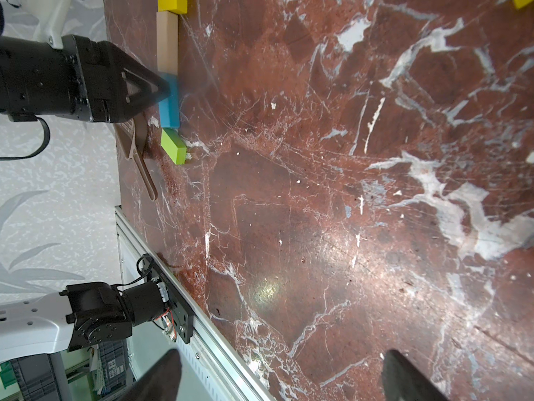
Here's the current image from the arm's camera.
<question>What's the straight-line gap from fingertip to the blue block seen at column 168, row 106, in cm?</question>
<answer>32.5 cm</answer>
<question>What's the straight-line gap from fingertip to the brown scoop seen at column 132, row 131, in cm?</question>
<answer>44.9 cm</answer>
